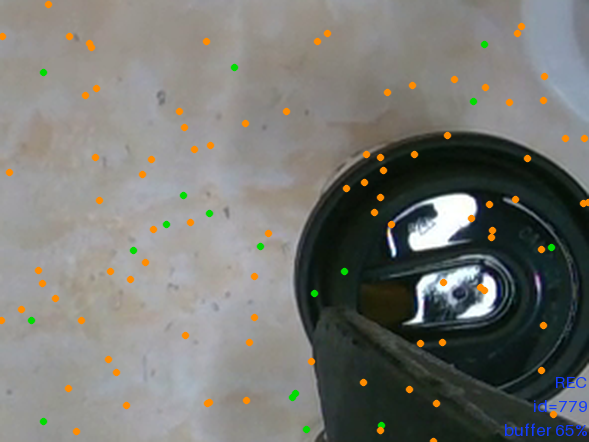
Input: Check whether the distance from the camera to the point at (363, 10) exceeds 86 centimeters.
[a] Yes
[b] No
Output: b
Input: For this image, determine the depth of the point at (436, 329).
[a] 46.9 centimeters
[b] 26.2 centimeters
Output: b
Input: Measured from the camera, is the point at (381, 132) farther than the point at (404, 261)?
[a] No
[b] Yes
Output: b
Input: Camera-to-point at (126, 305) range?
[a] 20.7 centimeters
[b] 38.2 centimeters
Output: b
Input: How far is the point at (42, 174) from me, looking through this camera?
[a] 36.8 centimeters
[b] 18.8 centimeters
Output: a
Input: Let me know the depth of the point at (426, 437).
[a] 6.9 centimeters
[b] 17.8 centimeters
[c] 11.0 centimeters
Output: c
